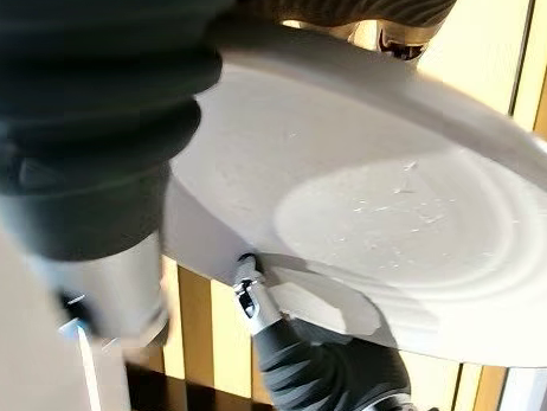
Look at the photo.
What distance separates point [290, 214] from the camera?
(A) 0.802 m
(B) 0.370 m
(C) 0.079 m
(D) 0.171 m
D

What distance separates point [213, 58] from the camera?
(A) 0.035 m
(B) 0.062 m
B

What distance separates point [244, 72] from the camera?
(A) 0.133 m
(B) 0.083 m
B

